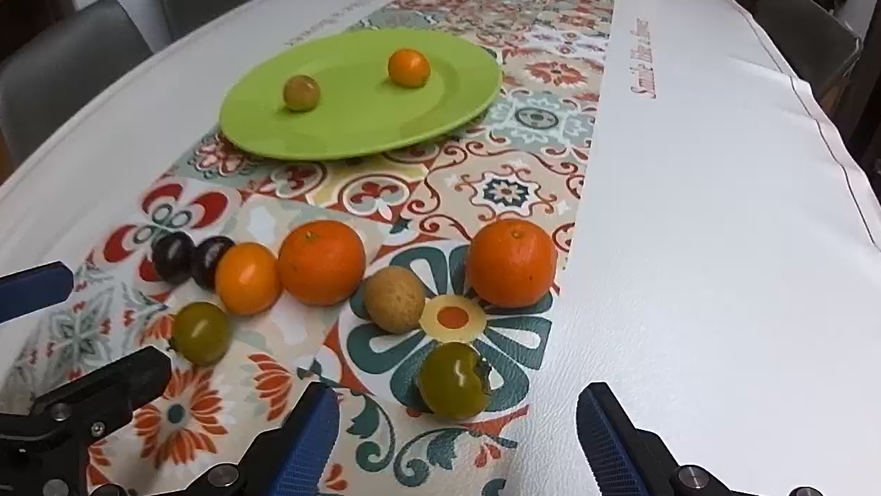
The green plate at pixel (363, 115) stays where it is. Does the brown round fruit at pixel (394, 291) need to move up or down in the image to get there?

up

To end up at the green plate at pixel (363, 115), does the brown round fruit at pixel (394, 291) have to move farther from the camera or closer to it?

farther

Looking at this image, is the brown round fruit at pixel (394, 291) narrow enough for a gripper whose fingers open to 1.4 cm? (yes/no)

no

